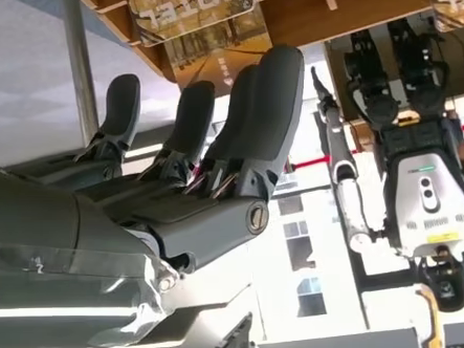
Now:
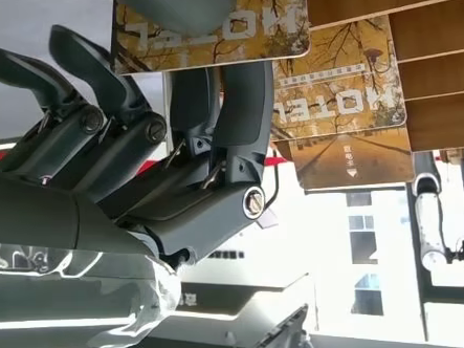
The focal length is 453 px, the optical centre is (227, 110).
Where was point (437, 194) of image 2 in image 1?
[355, 179]
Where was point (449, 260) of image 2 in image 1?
[374, 239]
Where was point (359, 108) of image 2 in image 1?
[216, 1]
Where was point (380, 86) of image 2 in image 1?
out of view
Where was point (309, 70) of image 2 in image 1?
out of view
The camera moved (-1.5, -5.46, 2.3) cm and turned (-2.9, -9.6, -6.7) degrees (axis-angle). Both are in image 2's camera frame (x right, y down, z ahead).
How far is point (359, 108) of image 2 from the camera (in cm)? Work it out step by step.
In image 1: (216, 1)
Lens distortion: small
With the camera's turn undone = (216, 1) rotated by (2.9, 9.6, 6.7) degrees = (307, -21)
Shift in y = -21 − 108 = -129 px
Pixels from centre = -21 − 110 = -131 px
Depth = (focal length × move down − pixels from centre × move ahead) ÷ shift = (453 × (-5.46) − (-131) × 2.3) ÷ (-129) = (-2473.38 − (-301.3)) ÷ (-129) = -2172.08 ÷ (-129) = 16.8 cm
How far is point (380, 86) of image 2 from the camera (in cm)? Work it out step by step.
In image 1: out of view, so can't triangulate
Depth by eye ≈ 16.4 cm
